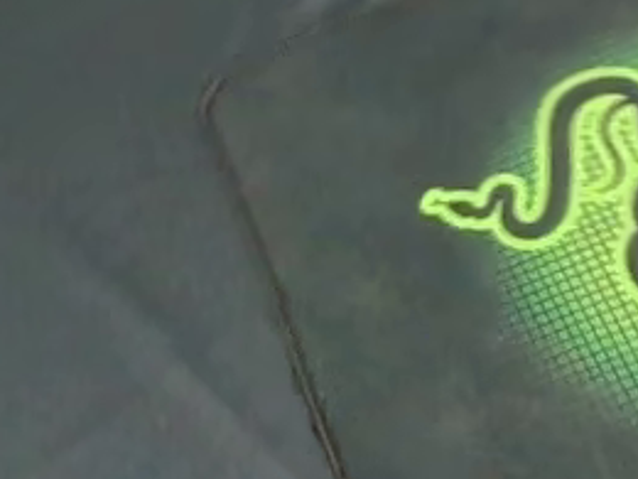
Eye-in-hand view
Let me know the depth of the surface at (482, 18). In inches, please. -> 19.8 inches.
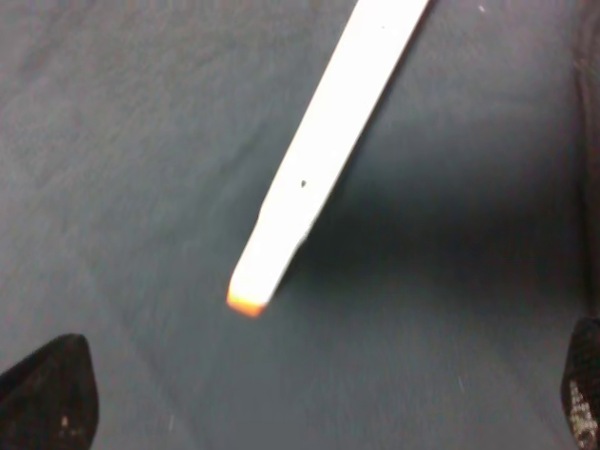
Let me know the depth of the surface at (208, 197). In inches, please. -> 7.1 inches.
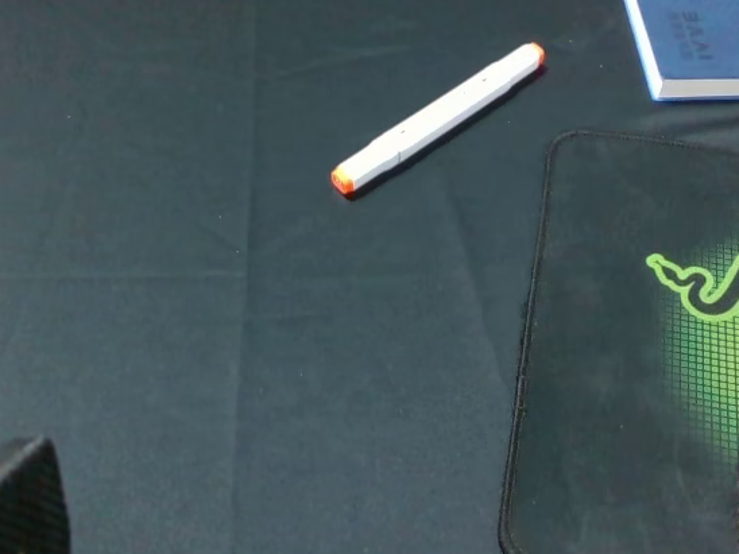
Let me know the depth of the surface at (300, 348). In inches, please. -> 15.2 inches.
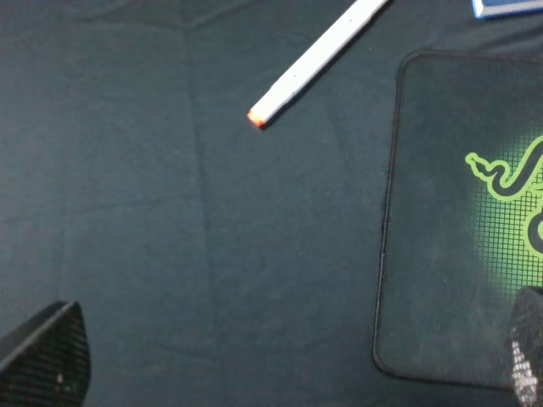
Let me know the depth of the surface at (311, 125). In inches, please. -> 15.6 inches.
